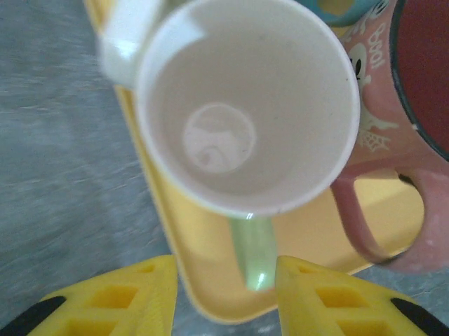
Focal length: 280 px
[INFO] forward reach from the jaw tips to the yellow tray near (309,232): 9.5 cm
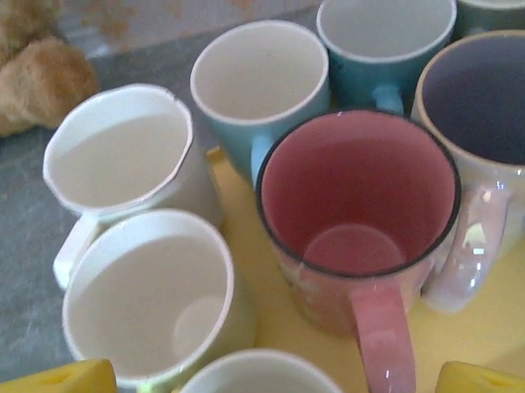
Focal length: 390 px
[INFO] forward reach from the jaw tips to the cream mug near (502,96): 14.9 cm
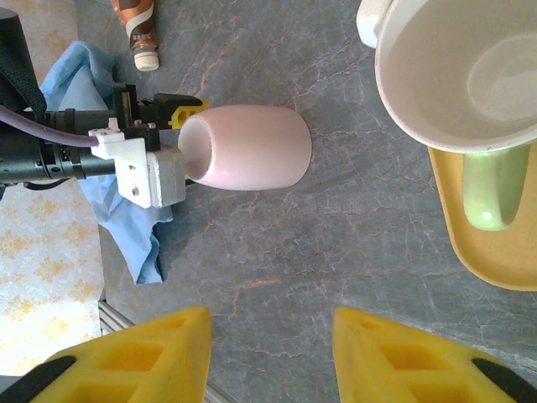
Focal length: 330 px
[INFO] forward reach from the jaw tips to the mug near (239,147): 18.7 cm
